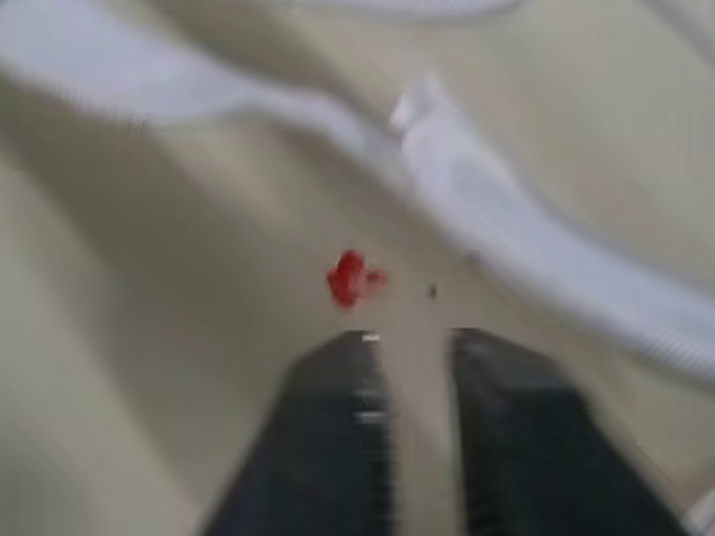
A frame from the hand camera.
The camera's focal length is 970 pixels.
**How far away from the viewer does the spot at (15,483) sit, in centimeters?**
Approximately 12.3 centimeters.

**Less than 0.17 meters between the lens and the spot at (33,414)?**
Yes.

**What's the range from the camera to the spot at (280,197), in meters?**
Its depth is about 0.173 meters.

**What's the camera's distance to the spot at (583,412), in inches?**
The spot at (583,412) sits about 3.1 inches away.

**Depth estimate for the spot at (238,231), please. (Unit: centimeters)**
That's 16.5 centimeters.

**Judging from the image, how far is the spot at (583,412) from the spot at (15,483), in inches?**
Straight line: 3.1 inches.

